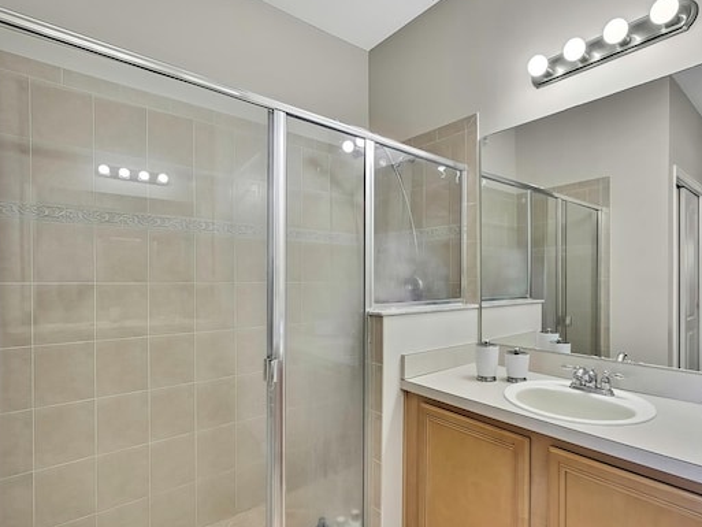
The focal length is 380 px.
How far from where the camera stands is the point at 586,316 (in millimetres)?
1547

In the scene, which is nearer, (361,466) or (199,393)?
(361,466)

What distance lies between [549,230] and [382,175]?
0.82 m

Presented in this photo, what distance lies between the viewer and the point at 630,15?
140cm

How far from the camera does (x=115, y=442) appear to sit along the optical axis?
1740mm

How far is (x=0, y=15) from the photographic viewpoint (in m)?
1.03

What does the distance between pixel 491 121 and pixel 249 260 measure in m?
1.38

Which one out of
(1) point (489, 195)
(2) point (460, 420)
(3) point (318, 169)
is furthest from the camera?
(1) point (489, 195)

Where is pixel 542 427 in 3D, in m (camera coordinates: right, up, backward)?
(0.58, -0.50, -1.10)

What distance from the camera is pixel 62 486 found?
5.33 feet

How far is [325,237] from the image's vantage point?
1.62 m

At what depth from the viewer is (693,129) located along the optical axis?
1272mm

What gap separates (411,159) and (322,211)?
0.64m

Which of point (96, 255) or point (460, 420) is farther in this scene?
point (96, 255)

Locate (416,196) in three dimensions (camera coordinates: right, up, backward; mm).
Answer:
(353, 352, -1997)

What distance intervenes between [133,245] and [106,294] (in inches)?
9.3

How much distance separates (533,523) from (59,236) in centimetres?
200

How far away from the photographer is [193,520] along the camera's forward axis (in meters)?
1.90

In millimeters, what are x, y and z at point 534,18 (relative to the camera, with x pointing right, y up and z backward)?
(853, 1131, -1726)

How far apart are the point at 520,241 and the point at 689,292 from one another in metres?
0.72

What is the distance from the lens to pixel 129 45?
5.94 ft

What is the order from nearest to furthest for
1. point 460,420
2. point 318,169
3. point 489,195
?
1. point 460,420
2. point 318,169
3. point 489,195

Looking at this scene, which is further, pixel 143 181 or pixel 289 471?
pixel 143 181
